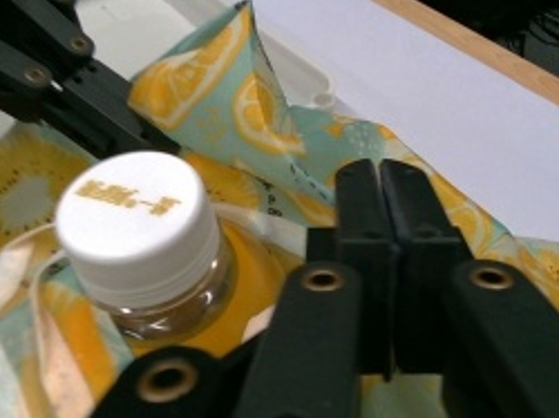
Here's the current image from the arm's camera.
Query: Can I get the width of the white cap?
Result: approx. 2.8 cm
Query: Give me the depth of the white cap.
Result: approx. 9.6 cm
